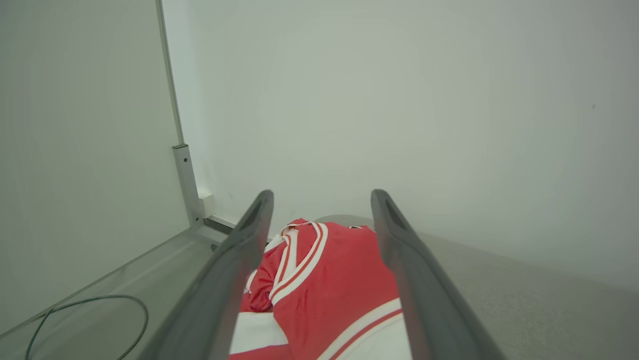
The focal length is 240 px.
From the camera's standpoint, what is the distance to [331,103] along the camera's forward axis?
59.1cm

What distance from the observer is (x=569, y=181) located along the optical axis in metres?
0.43

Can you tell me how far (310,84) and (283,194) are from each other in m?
0.32

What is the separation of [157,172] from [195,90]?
285 mm

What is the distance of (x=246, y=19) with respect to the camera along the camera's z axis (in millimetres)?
618

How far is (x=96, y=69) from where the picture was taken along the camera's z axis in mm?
512

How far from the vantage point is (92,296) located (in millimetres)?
633

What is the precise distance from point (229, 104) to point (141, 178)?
32.7 centimetres

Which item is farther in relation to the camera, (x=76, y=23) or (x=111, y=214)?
(x=111, y=214)

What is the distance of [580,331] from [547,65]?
418 millimetres

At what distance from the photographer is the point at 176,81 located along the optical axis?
69.1 cm

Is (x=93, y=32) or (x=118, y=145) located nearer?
(x=93, y=32)

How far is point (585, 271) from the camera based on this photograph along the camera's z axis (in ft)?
1.52

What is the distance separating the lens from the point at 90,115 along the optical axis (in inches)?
20.64

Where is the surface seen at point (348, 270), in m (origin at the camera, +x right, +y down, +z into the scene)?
(0.030, 0.081, 0.245)

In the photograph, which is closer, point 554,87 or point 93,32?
point 554,87

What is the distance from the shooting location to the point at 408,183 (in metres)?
0.57

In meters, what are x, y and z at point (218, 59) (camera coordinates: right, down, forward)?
(-0.291, -0.380, 0.691)

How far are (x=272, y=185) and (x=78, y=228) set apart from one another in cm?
48.7

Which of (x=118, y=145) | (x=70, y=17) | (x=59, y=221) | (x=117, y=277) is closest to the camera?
(x=70, y=17)

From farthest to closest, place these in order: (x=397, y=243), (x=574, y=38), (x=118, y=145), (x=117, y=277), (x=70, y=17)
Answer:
(x=117, y=277)
(x=118, y=145)
(x=70, y=17)
(x=574, y=38)
(x=397, y=243)

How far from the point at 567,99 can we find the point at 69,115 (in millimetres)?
975

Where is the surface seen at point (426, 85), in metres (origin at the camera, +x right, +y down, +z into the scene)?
(0.220, -0.217, 0.493)
